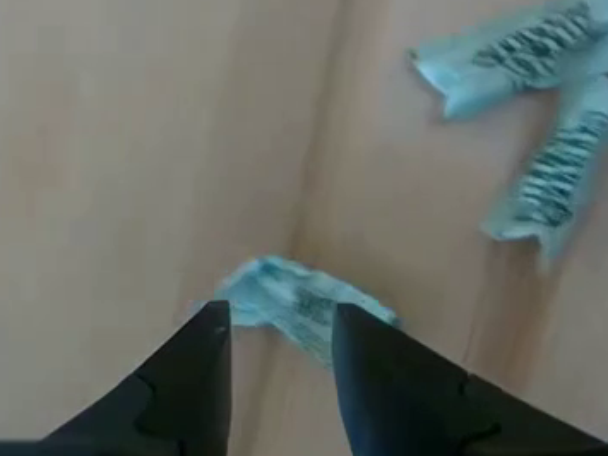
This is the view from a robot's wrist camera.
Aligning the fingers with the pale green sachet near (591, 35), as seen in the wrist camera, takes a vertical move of 2.1 inches up.
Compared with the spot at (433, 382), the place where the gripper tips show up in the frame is higher.
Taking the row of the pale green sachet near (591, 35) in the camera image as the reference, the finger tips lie below it.
